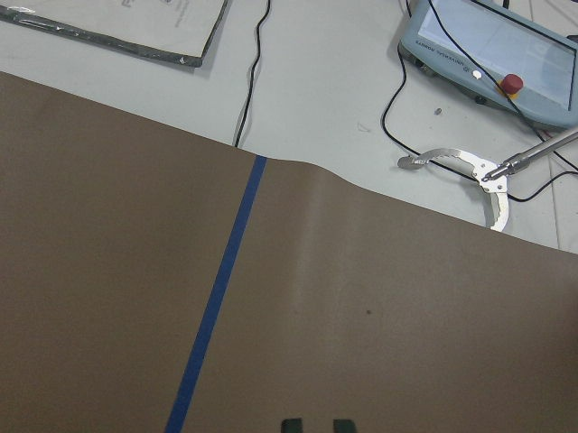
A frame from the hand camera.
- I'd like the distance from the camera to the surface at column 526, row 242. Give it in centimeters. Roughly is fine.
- Around 41cm
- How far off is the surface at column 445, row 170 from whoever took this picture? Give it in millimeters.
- Around 566mm
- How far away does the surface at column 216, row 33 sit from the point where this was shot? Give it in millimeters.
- Around 594mm
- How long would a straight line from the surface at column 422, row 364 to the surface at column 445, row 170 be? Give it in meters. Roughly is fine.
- Around 0.32m
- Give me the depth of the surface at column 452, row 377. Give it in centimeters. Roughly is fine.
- Around 33cm
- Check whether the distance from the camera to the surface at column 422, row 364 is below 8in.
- No
